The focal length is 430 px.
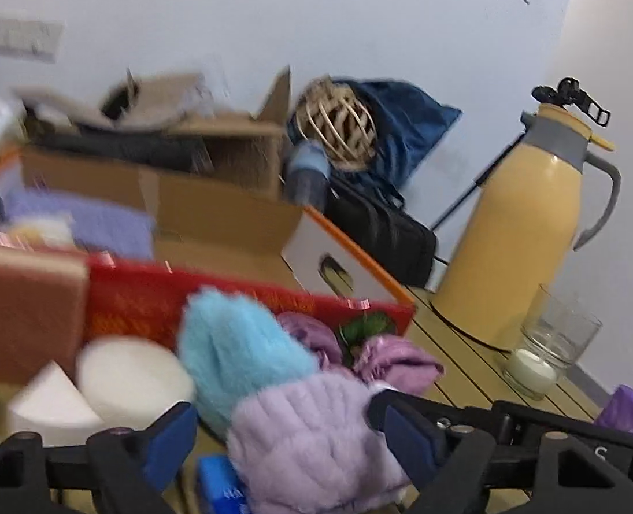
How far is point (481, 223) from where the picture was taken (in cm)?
49.8

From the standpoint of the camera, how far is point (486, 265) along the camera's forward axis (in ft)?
1.587

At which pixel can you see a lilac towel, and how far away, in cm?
(86, 219), 33.1 cm

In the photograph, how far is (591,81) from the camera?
1.416 meters

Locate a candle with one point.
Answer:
(533, 371)

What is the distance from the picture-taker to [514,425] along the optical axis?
15.9cm

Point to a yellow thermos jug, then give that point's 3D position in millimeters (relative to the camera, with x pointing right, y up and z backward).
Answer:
(521, 229), at (236, 36, -459)

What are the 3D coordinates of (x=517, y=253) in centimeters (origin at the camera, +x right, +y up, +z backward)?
(23.2, 0.9, -46.3)

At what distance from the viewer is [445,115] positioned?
36.89 inches

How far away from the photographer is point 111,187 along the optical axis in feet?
1.279

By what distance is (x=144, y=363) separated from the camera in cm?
19.7

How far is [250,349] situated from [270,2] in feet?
3.081

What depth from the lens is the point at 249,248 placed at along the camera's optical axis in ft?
1.558

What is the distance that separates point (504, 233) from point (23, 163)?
518 millimetres

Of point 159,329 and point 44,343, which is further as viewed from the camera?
point 159,329

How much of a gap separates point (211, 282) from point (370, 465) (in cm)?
13.2

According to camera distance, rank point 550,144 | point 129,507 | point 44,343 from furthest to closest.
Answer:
point 550,144 → point 44,343 → point 129,507

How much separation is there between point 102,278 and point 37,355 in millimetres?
52

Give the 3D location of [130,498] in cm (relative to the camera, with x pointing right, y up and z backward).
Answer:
(-3.3, -4.3, -6.4)

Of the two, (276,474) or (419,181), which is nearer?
(276,474)
